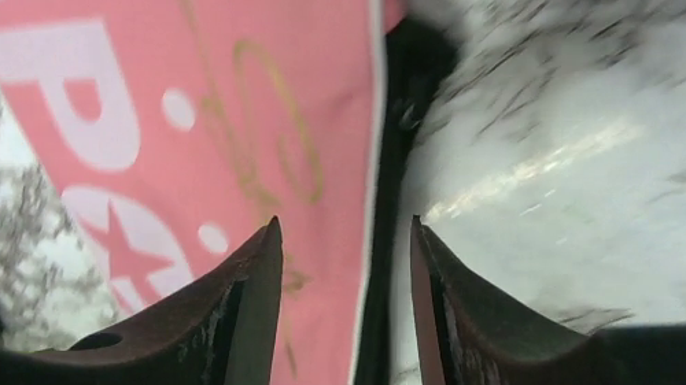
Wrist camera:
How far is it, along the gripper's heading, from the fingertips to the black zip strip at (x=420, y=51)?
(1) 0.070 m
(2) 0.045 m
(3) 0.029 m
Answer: 1
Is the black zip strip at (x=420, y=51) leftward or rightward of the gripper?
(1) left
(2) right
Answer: 2
